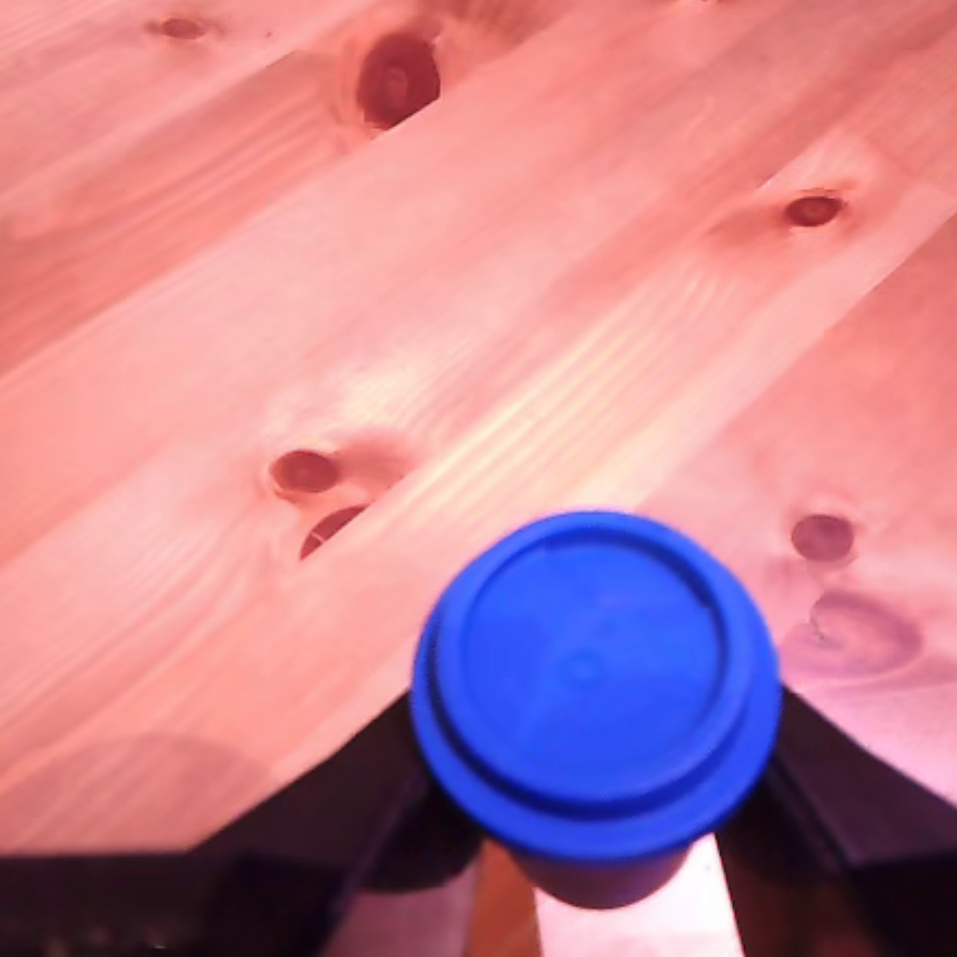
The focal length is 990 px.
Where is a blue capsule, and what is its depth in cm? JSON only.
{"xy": [596, 692], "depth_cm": 8.3}
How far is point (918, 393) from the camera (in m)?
0.259
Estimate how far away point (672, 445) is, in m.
0.249
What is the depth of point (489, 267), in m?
0.275
